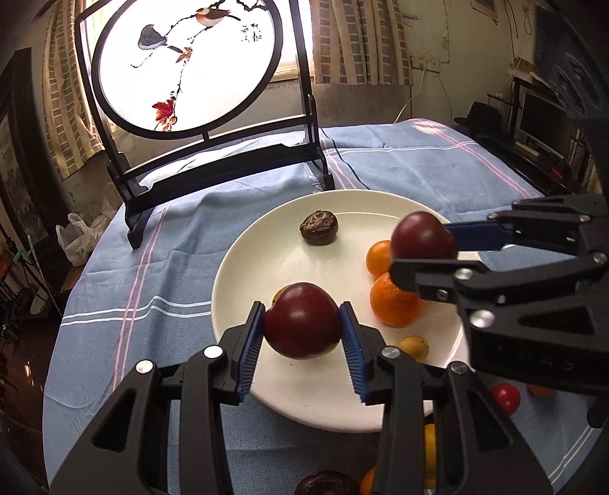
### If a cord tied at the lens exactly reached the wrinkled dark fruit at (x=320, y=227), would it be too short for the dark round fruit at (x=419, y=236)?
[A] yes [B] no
B

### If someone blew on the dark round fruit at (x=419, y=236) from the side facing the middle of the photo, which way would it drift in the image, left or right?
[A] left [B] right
B

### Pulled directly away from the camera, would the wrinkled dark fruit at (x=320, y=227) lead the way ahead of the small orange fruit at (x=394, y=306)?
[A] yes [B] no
A

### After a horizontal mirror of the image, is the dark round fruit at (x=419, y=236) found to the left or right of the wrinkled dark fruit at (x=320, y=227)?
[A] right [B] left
B

